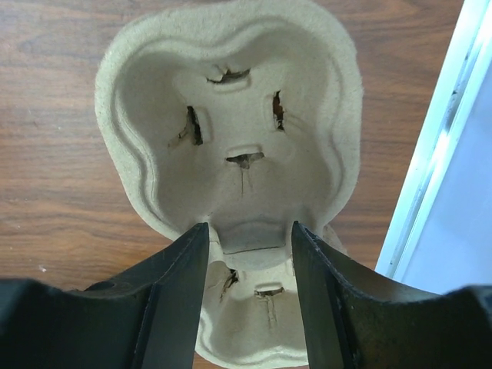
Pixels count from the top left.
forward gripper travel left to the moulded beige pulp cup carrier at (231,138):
4.5 cm
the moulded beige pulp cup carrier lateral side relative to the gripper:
left
